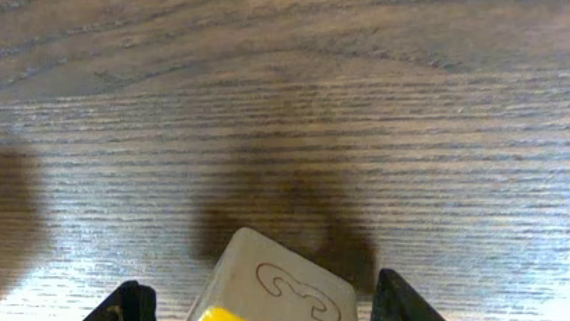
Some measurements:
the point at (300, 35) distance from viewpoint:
8.9 centimeters
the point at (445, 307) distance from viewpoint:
10.4 centimeters
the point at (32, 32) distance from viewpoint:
9.4 centimeters
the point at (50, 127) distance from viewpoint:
10.0 centimeters
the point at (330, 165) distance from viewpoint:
9.7 centimeters
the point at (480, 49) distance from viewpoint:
8.7 centimeters
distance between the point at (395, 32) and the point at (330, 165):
2.9 centimeters
